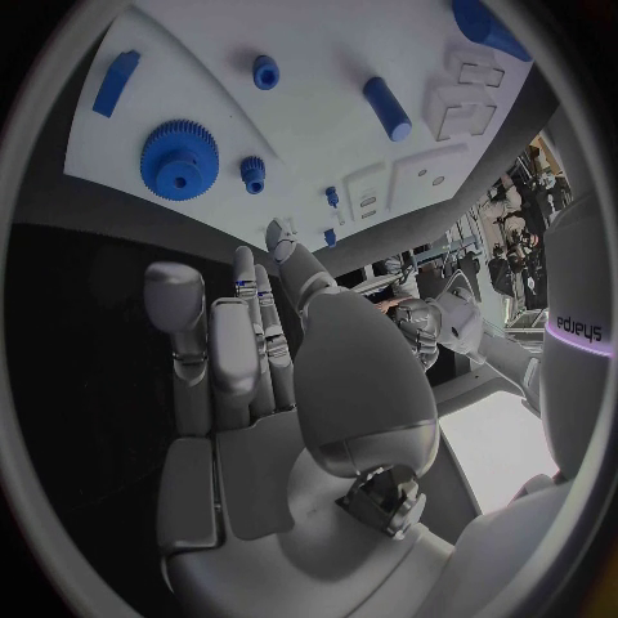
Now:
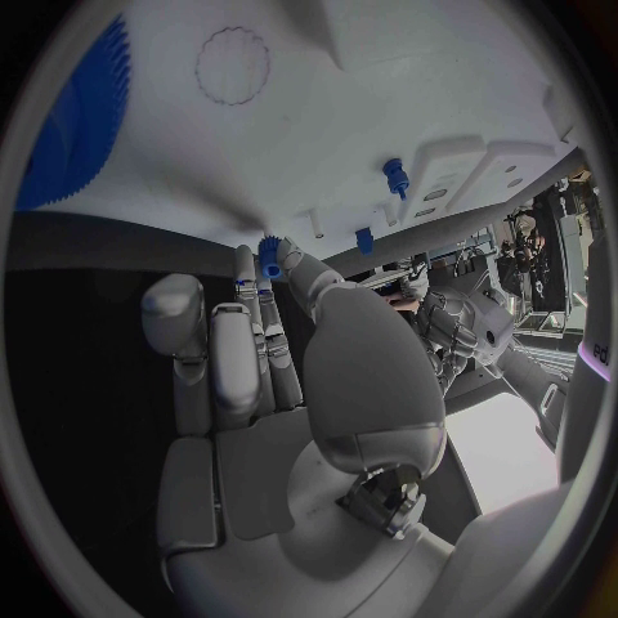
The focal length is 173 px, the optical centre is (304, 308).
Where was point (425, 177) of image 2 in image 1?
[350, 193]
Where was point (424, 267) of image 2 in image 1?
[411, 270]
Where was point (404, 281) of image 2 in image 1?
[396, 286]
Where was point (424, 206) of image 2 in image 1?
[364, 210]
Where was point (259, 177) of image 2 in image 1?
[260, 203]
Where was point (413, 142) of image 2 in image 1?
[336, 177]
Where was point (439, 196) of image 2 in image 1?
[372, 202]
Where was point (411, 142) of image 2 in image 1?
[334, 177]
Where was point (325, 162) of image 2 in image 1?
[290, 195]
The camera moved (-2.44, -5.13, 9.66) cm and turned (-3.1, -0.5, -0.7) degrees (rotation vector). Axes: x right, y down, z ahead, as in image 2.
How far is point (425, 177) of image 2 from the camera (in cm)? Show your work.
In image 1: (350, 193)
Lens distortion: too large to triangulate
Depth by eye: about 9.3 cm
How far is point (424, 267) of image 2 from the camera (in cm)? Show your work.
In image 1: (411, 270)
Lens distortion: too large to triangulate
Depth by eye: about 115.4 cm
